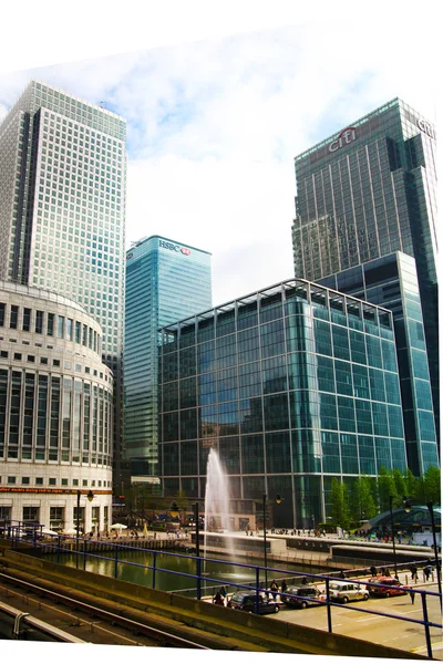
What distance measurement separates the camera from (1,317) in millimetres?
65812

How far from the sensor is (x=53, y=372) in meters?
69.0

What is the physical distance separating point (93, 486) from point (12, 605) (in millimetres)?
59806

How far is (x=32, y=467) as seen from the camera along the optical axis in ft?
213

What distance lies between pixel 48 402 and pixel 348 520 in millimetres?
42838

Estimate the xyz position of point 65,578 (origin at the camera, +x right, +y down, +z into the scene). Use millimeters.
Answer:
(-5087, 8056, 17562)

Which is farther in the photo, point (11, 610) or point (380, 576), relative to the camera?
point (380, 576)

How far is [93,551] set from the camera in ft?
202

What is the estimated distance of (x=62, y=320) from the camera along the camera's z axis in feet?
236

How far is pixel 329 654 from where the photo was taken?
989 centimetres

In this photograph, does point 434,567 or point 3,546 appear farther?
point 434,567

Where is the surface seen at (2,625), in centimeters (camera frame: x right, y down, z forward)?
(-526, 706, 1291)

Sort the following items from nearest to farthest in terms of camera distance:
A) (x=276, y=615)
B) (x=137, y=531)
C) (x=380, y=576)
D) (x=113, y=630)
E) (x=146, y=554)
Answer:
(x=113, y=630) < (x=276, y=615) < (x=380, y=576) < (x=146, y=554) < (x=137, y=531)

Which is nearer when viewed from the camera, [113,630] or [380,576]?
[113,630]

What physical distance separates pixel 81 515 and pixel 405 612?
52.1 metres

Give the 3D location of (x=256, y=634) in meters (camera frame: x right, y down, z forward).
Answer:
(0.70, 6.09, 10.80)

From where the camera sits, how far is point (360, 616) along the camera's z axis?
25.5 meters

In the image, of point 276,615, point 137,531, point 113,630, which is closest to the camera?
point 113,630

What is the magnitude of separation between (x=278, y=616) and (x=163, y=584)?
1815 cm

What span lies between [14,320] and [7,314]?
1.23 m

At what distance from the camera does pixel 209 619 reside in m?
11.9

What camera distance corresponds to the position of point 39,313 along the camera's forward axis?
69.6 m

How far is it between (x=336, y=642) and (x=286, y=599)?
20.6 m
